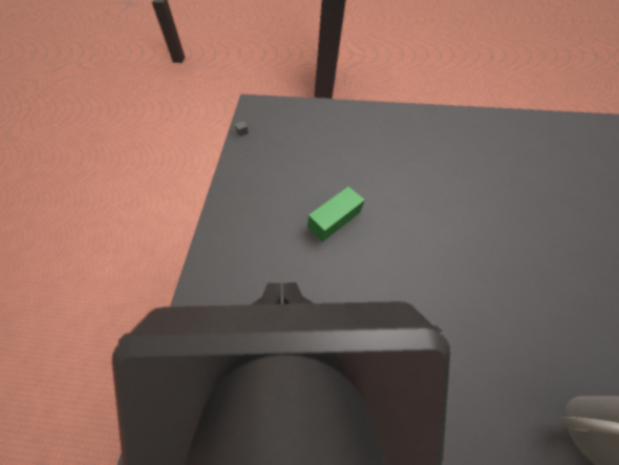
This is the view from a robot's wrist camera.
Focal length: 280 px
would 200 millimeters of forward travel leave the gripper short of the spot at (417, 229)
Yes.
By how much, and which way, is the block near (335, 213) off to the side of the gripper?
Right 90 millimeters.
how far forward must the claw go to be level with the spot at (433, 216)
Around 334 millimeters.
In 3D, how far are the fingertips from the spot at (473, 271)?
Around 414 millimeters.
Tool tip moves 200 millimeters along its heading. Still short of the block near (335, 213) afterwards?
Yes.
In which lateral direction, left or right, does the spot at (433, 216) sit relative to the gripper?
Right.
